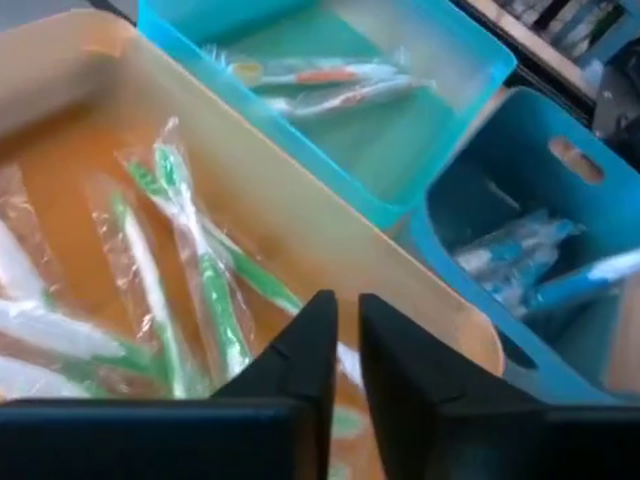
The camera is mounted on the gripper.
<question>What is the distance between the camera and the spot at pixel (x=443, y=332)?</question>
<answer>20.9 centimeters</answer>
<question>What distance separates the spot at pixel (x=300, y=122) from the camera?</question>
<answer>30.7 centimeters</answer>
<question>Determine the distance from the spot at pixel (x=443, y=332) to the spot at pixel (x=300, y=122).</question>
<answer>17.7 centimeters</answer>
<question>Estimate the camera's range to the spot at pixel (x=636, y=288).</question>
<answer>38.3 centimeters</answer>
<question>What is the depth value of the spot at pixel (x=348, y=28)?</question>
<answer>40.4 centimeters</answer>
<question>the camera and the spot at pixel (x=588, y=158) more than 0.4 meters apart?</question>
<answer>No</answer>
